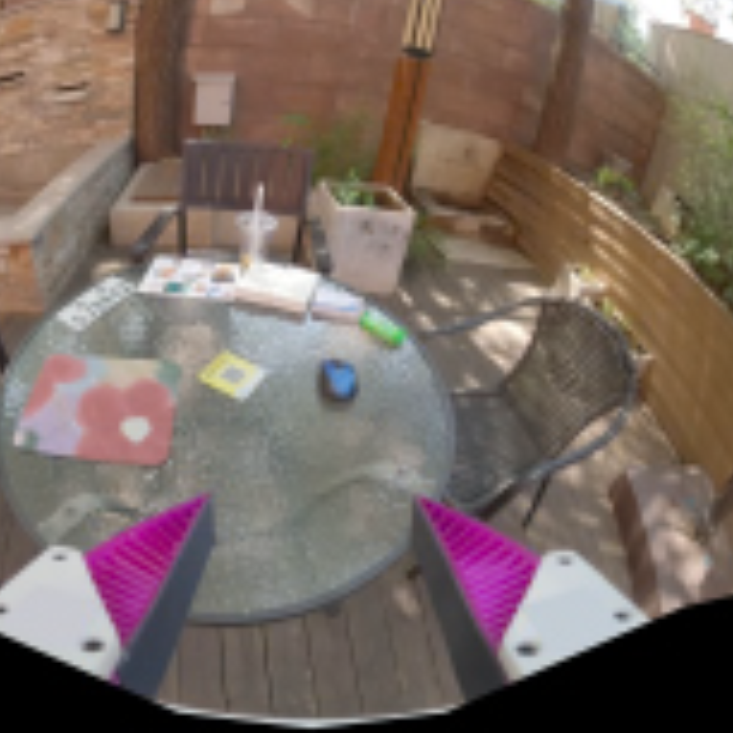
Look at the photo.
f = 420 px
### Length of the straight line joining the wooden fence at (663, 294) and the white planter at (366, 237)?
The distance separating the wooden fence at (663, 294) and the white planter at (366, 237) is roughly 181 centimetres.

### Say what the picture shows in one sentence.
A gripper faces a round glass patio table holding several small items, with chairs, plants and walls around it.

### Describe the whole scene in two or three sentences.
A round glass table stands on a wooden deck in an outdoor patio, with a floral mat, a yellow card, a dark blue object, a green item and a clear cup with a straw on it. Two chairs are placed around the table, and a planter, a wooden fence and a stone wall are behind it. Two gripper fingers with magenta inner surfaces reach in from the bottom of the view.

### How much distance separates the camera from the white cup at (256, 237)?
The distance from the camera to the white cup at (256, 237) is 85 centimetres.

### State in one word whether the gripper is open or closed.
Open

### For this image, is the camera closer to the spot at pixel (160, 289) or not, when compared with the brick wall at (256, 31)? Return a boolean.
True

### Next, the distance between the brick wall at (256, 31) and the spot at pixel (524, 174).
The straight-line distance between the brick wall at (256, 31) and the spot at pixel (524, 174) is 255 centimetres.

